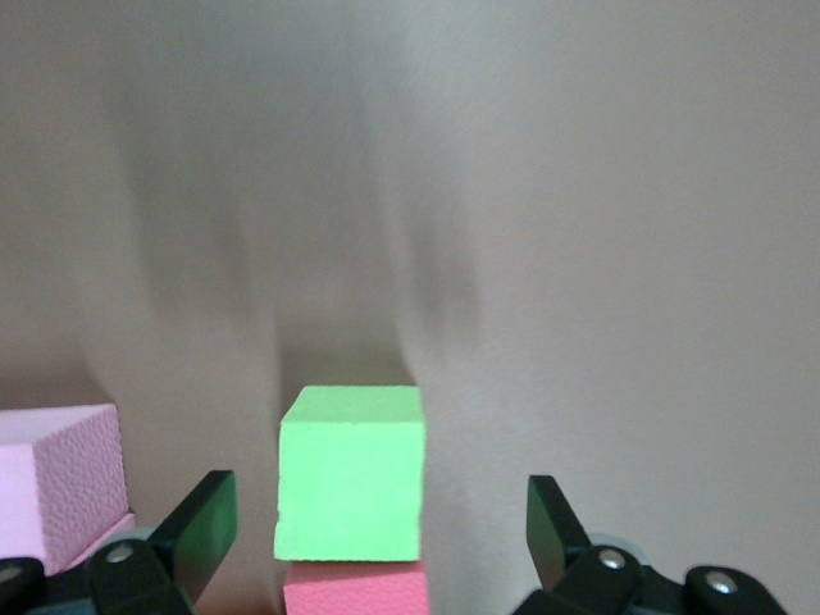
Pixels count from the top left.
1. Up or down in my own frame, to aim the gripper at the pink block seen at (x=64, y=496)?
Go down.
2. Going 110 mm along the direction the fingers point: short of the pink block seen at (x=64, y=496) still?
No.
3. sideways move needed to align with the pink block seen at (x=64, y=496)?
141 mm left, roughly.
